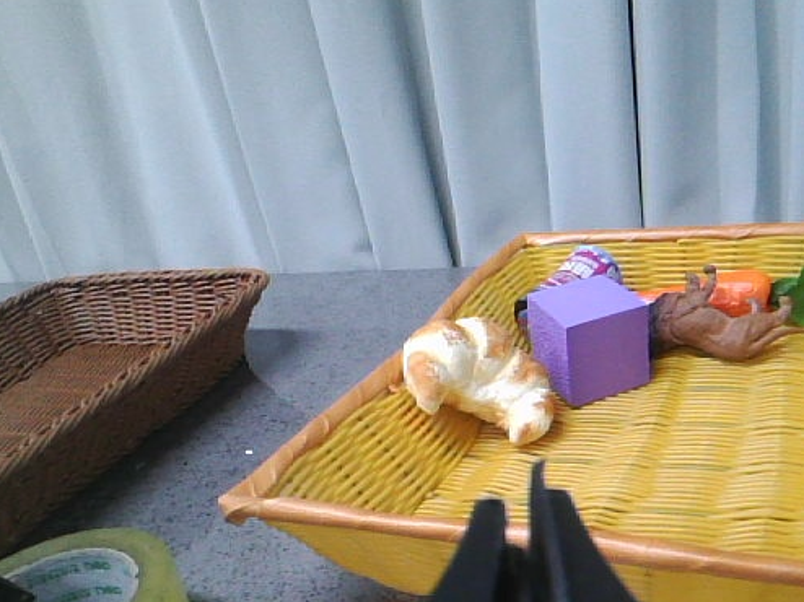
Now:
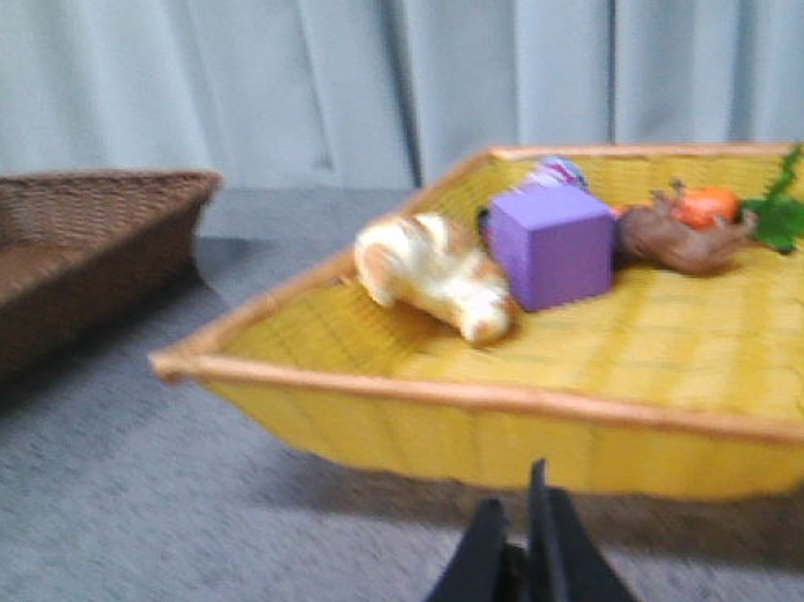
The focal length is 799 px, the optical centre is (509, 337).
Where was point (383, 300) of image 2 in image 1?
[430, 409]
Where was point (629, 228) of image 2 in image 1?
[664, 315]
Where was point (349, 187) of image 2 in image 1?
[386, 267]
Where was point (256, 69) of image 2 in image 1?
[295, 160]
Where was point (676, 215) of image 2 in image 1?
[711, 302]
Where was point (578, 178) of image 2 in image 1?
[611, 264]
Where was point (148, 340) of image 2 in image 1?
[207, 446]
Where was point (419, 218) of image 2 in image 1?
[459, 323]
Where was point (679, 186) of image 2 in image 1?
[712, 272]
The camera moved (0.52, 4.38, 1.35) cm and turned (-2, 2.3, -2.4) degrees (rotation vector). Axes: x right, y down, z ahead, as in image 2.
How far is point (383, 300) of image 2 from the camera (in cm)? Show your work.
In image 1: (430, 409)
Lens distortion: small
Without the rotation = (430, 409) rotated by (2, -2.3, 2.4) degrees = (395, 377)
Parallax in y = 377 − 300 = 77 px
Pixels from centre = 377 − 337 = 40 px
Depth = (focal length × move down − pixels from centre × move ahead) ÷ parallax = (799 × 4.38 − 40 × 1.35) ÷ 77 = (3499.62 − 54) ÷ 77 = 3445.62 ÷ 77 = 44.7 cm
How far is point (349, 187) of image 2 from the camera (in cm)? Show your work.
In image 1: (386, 267)
Lens distortion: small
Without the rotation = (386, 267) rotated by (2, -2.3, 2.4) degrees = (356, 232)
Parallax in y = 232 − 187 = 45 px
Pixels from centre = 232 − 337 = -105 px
Depth = (focal length × move down − pixels from centre × move ahead) ÷ parallax = (799 × 4.38 − (-105) × 1.35) ÷ 45 = (3499.62 − (-141.75)) ÷ 45 = 3641.37 ÷ 45 = 80.9 cm
